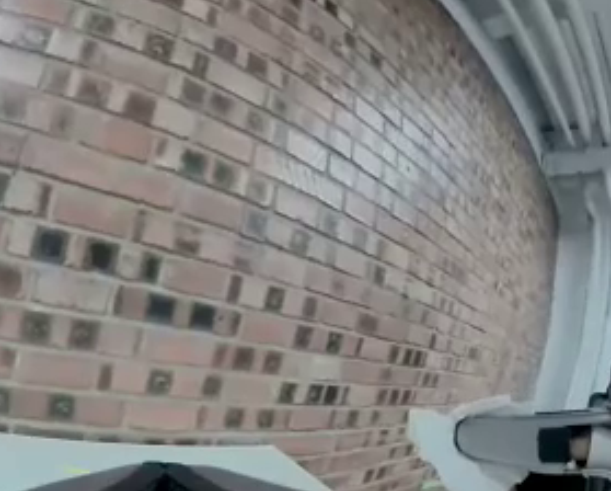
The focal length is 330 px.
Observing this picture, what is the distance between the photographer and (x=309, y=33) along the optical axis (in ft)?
2.45

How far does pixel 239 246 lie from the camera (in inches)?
22.70

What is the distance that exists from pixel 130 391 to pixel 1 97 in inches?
19.31

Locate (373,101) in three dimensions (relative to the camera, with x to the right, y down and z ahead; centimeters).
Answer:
(18.6, -36.1, 88.6)

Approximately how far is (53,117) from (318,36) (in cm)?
62.7

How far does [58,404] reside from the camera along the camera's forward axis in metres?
0.34

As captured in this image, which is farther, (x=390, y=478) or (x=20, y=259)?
(x=390, y=478)

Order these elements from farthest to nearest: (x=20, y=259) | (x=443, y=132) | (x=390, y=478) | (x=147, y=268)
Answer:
(x=443, y=132) > (x=390, y=478) > (x=147, y=268) > (x=20, y=259)

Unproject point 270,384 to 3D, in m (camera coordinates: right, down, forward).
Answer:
(-0.055, 0.270, 0.622)

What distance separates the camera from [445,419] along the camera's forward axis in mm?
224

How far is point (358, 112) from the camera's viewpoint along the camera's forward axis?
836 millimetres

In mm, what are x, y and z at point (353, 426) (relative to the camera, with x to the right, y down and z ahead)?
(150, 451, 819)

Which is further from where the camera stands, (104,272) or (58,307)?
(104,272)

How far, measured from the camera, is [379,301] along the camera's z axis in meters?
0.87

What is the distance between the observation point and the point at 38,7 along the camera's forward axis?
0.35 m

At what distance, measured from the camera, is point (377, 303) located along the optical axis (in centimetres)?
86.3

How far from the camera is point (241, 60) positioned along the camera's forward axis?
1.988ft

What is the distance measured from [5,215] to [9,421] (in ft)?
1.01

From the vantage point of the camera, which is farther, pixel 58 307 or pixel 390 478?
pixel 390 478

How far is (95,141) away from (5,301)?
0.883 feet

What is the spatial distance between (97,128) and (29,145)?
10.4cm

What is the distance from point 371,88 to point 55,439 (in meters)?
1.03

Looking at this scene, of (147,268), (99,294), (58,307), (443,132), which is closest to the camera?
(58,307)
